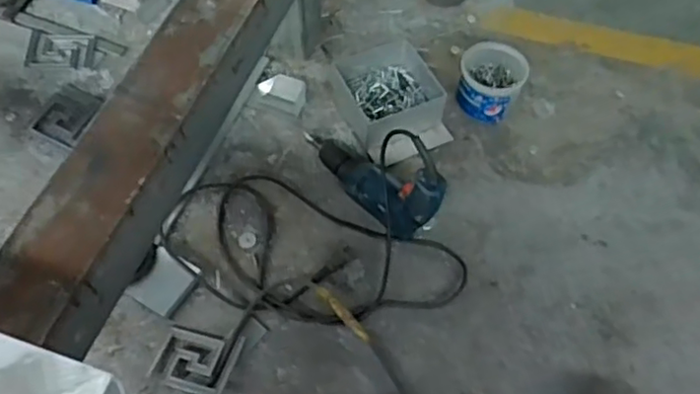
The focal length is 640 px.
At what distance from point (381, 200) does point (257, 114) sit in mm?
315

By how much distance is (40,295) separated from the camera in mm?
512

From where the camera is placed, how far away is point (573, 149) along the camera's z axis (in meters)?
1.171

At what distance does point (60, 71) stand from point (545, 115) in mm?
910

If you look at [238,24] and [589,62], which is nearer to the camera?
[238,24]

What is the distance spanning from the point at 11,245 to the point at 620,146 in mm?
1002

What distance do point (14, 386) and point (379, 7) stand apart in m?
1.098

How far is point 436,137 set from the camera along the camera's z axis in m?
1.171

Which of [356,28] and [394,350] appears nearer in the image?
[394,350]

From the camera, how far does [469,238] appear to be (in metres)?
1.068

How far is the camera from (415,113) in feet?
3.726

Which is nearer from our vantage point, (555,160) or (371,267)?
(371,267)

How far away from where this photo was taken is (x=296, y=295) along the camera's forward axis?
98.6cm

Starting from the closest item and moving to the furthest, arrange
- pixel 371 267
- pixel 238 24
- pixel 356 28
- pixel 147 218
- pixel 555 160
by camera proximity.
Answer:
pixel 147 218, pixel 238 24, pixel 371 267, pixel 555 160, pixel 356 28

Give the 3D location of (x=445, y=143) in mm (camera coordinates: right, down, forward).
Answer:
(172, -96, 1166)

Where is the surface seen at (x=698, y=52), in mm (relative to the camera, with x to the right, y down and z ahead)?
(706, -292, 1308)

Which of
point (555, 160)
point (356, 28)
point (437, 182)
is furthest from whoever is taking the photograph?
point (356, 28)

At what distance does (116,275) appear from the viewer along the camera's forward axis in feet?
1.862

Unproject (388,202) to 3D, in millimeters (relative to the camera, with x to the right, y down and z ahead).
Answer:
(61, 9, 1003)

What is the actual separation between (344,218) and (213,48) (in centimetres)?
46.2

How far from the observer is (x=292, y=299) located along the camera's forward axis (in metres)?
0.985

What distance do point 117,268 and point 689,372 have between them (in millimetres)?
868

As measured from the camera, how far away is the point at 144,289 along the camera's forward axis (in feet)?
3.216
